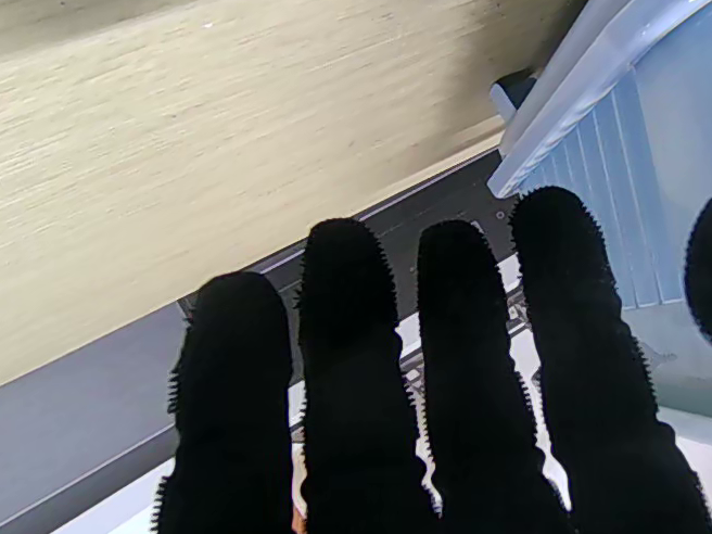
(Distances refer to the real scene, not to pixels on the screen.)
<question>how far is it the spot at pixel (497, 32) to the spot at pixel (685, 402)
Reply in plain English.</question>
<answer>approx 217 mm</answer>
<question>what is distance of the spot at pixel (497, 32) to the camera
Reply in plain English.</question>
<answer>Its depth is about 312 mm.</answer>
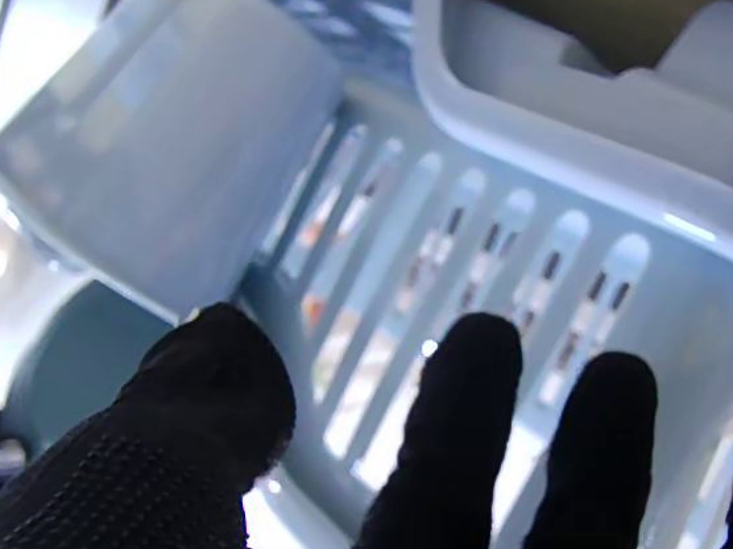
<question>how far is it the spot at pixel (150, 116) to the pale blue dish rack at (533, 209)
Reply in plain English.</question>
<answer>approx 128 mm</answer>
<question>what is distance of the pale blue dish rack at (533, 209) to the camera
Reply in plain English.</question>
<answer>Its depth is about 208 mm.</answer>
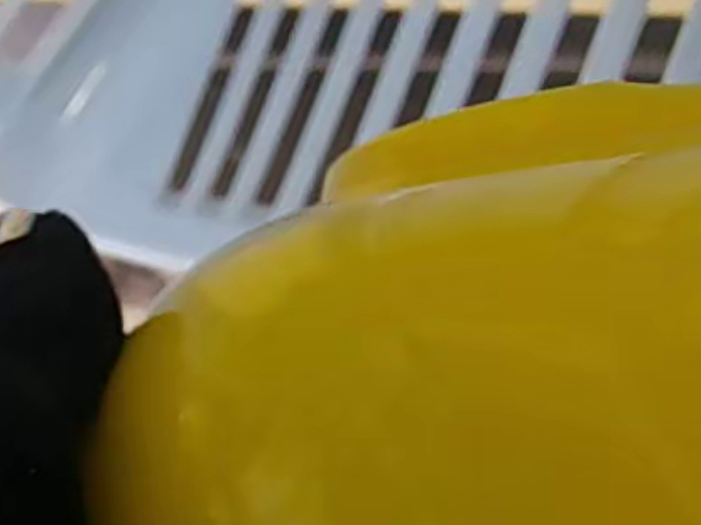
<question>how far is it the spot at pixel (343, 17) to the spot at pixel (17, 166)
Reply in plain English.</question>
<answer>approx 126 mm</answer>
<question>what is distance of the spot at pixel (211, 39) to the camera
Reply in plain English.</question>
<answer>Its depth is about 336 mm.</answer>
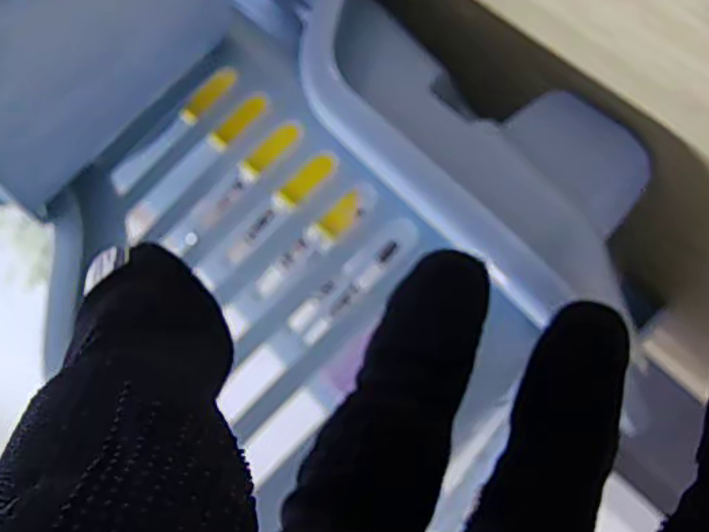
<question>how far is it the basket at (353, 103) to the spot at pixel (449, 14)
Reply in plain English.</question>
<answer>approx 74 mm</answer>
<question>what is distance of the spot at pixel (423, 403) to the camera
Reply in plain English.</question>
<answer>Its depth is about 134 mm.</answer>
